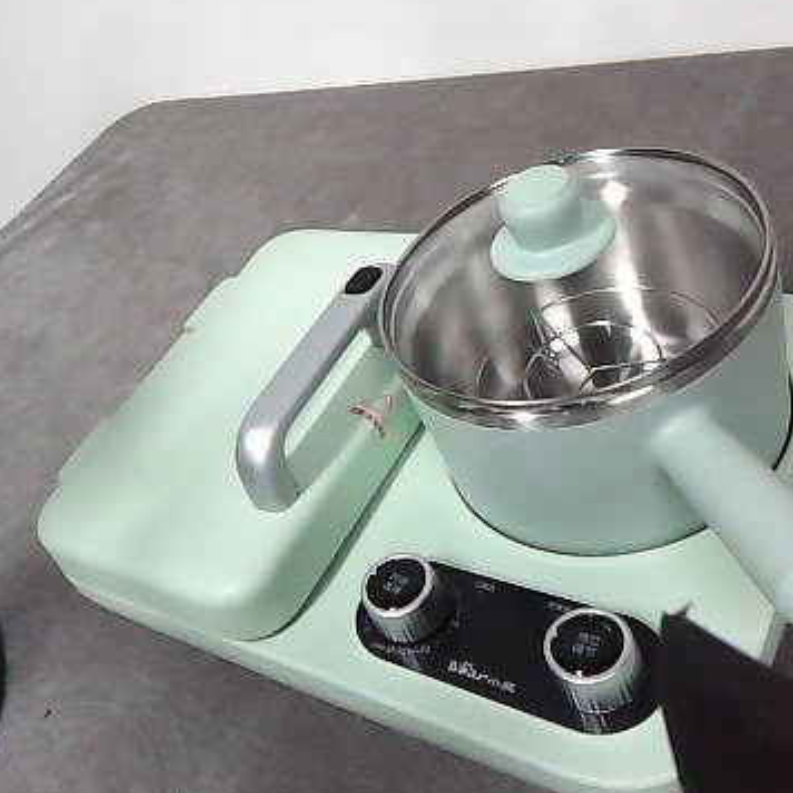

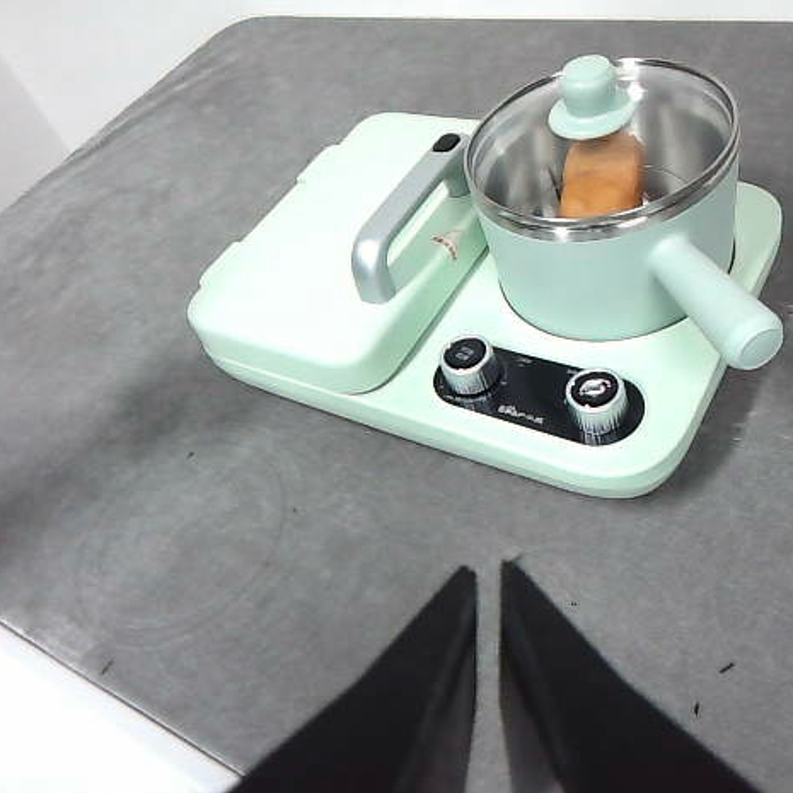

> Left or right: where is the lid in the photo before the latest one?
Right
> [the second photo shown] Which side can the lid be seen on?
Right
